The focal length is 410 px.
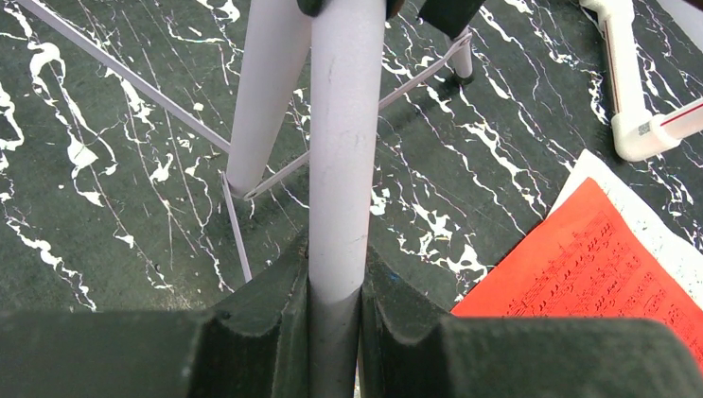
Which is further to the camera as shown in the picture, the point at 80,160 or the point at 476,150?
the point at 476,150

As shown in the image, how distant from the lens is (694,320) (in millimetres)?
374

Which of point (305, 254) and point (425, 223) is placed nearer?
point (305, 254)

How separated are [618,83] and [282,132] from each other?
363mm

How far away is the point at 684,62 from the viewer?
517 mm

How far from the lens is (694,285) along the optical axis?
0.391 meters

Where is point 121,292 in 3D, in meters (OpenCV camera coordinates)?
(-0.133, 0.054, 0.233)

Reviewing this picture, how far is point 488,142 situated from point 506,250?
3.84 inches

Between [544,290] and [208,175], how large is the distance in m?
0.272

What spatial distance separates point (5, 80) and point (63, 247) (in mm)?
116

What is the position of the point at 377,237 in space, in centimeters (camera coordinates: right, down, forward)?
(1.9, 2.8, 29.9)

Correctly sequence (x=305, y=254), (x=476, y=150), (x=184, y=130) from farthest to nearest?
(x=476, y=150), (x=184, y=130), (x=305, y=254)

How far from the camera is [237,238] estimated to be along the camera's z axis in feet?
0.867

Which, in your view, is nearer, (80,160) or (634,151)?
(80,160)

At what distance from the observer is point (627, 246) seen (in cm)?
37.8

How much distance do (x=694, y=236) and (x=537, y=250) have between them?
0.204 meters

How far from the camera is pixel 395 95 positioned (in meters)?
0.343

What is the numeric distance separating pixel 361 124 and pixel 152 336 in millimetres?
52

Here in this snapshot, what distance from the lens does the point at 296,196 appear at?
28.8 centimetres

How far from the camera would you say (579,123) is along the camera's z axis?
41.3 centimetres

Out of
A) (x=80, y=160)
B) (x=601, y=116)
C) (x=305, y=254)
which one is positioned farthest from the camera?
(x=601, y=116)

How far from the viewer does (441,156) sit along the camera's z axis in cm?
34.1

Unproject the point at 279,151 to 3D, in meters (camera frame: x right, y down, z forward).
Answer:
(-0.052, -0.034, 0.293)
